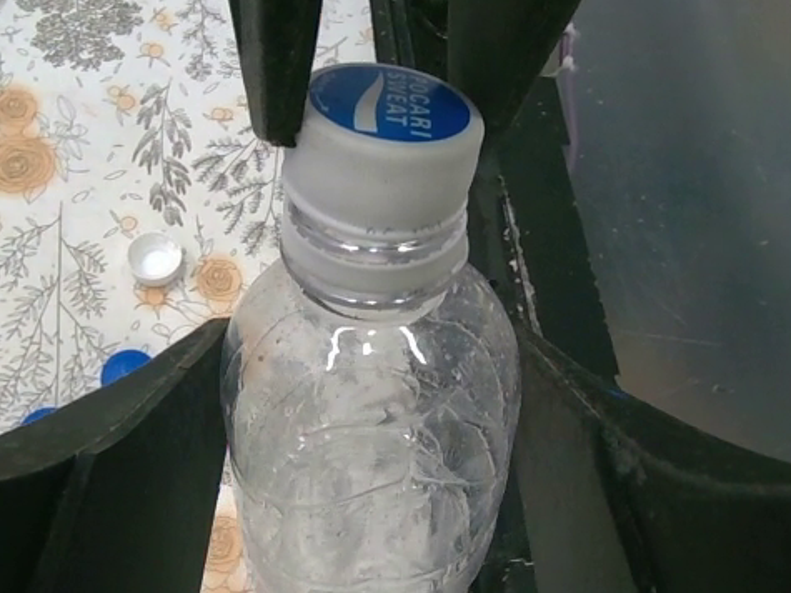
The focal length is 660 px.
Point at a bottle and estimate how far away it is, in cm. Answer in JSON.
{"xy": [373, 353], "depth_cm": 10.9}
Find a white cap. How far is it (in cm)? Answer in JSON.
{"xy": [380, 165], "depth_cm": 8.9}
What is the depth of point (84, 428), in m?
0.085
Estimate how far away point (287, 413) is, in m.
0.114
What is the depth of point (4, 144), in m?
0.397
